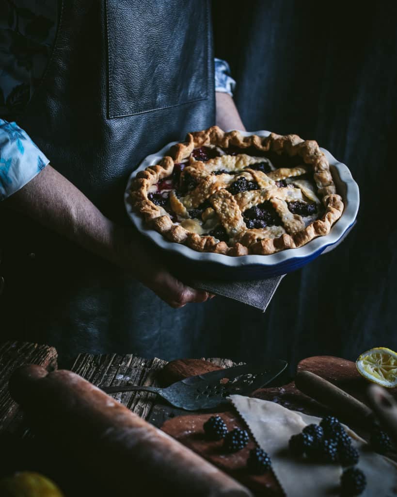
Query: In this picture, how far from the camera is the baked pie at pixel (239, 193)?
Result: From the viewpoint of this photo, the baked pie at pixel (239, 193) is 92.4 cm away.
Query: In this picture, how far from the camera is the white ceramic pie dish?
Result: From the viewpoint of this photo, the white ceramic pie dish is 81.3 cm away.
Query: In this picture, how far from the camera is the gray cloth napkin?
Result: From the viewpoint of this photo, the gray cloth napkin is 83.9 cm away.
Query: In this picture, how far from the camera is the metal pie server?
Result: From the viewpoint of this photo, the metal pie server is 79.5 cm away.
